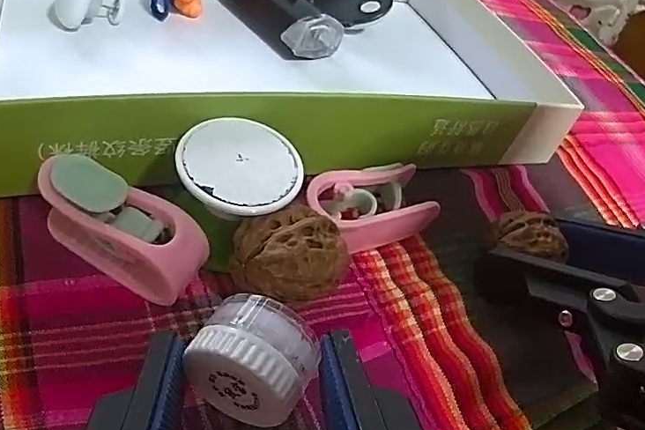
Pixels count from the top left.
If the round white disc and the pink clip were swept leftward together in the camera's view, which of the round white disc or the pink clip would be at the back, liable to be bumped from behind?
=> The round white disc.
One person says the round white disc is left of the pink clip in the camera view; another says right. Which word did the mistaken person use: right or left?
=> Left.
